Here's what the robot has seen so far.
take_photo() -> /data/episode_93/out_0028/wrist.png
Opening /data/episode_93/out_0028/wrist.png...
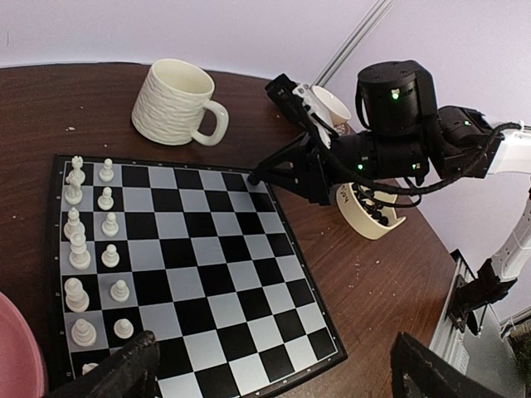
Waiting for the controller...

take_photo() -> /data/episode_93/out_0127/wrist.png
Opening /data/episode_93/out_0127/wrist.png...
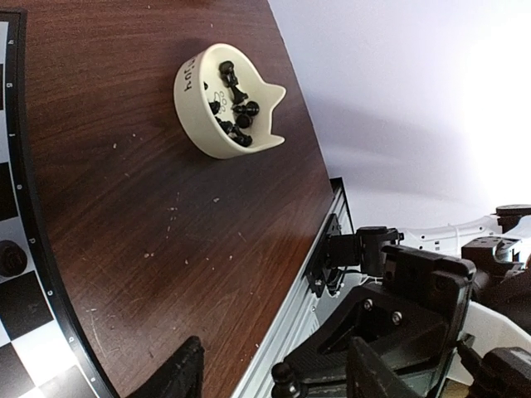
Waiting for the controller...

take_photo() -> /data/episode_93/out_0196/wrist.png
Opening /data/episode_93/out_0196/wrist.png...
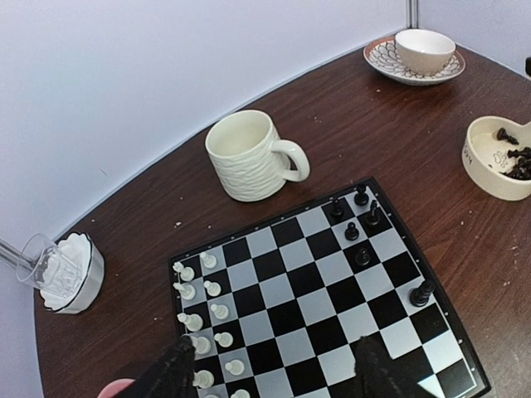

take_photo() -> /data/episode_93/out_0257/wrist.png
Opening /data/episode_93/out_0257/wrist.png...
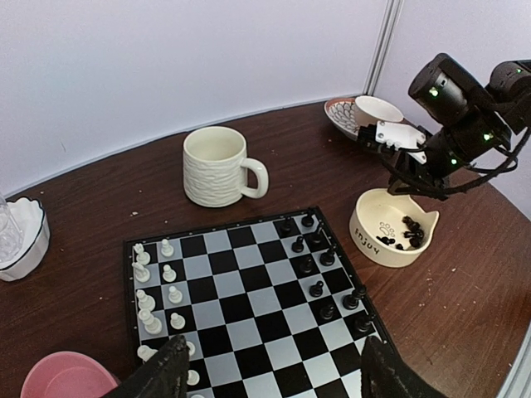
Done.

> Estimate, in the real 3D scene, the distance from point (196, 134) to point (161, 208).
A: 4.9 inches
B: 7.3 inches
A
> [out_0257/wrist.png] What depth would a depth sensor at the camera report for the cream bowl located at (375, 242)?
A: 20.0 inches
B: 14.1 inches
B
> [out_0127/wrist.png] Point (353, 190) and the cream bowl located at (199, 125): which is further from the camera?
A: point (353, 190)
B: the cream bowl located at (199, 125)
A
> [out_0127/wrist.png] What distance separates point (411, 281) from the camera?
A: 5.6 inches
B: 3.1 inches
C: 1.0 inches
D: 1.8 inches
A
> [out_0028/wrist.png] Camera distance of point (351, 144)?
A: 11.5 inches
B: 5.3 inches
A
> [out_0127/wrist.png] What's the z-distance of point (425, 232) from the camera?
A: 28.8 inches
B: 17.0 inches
B
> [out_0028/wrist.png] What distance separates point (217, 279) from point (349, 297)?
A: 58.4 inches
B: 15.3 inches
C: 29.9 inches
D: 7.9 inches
D
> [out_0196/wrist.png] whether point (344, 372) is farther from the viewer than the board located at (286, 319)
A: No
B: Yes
A
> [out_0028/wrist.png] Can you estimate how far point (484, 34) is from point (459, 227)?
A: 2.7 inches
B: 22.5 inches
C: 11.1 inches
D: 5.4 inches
B
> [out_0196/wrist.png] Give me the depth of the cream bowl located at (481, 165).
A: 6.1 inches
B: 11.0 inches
B
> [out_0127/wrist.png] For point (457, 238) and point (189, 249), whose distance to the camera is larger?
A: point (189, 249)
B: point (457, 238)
B
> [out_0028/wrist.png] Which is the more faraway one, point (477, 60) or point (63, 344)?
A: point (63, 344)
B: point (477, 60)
B
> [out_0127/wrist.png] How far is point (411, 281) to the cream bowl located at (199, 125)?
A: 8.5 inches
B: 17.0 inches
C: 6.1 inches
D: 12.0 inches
A
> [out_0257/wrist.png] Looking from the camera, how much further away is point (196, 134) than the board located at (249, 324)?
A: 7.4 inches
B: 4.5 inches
B
